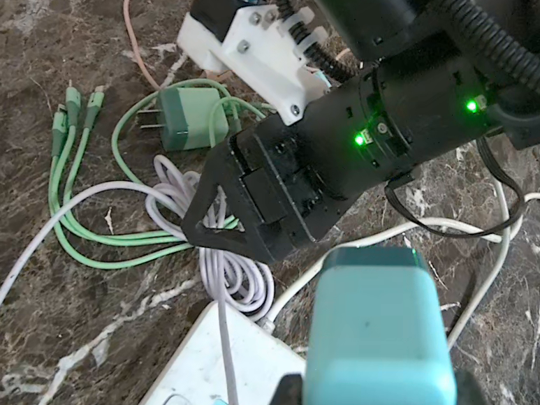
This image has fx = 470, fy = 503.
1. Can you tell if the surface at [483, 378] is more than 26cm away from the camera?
yes
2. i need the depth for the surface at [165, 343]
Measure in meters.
0.33m
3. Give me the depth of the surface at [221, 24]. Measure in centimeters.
26cm
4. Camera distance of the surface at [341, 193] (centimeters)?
25cm
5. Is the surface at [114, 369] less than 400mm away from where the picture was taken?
yes
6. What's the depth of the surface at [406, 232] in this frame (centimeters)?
42cm
